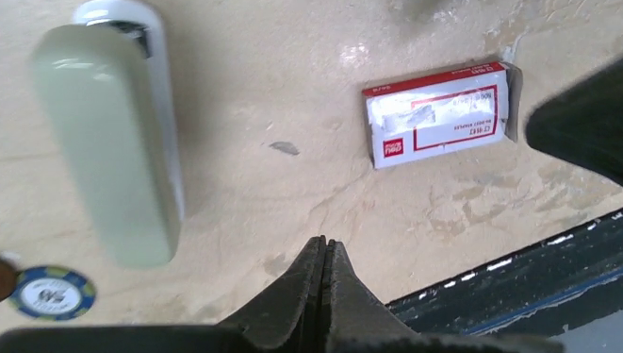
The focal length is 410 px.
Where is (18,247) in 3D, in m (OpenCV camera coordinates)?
(-0.144, 0.035, 0.212)

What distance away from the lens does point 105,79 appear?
12.0 cm

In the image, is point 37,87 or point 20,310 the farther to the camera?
point 20,310

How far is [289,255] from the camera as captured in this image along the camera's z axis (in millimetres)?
240

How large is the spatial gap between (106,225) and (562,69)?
0.22 metres

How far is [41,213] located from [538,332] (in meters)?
0.35

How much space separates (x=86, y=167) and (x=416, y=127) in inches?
5.32

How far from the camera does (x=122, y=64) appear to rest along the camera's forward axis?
12.1 cm

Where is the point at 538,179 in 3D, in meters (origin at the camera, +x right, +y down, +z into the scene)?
(0.139, 0.002, 0.235)

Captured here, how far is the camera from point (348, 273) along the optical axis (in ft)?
0.35

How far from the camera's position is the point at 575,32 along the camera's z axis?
188 mm

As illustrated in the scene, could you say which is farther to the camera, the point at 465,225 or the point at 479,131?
the point at 465,225

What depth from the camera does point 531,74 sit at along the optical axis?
0.646 feet

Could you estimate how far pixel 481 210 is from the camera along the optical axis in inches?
9.52

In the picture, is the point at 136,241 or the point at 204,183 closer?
the point at 136,241

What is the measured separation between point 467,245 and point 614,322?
19.0 cm

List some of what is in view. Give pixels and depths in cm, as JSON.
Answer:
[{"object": "red-and-white box", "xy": [439, 112], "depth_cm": 18.7}, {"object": "stapler", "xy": [112, 129], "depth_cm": 13.1}]

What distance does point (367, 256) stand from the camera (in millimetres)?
249
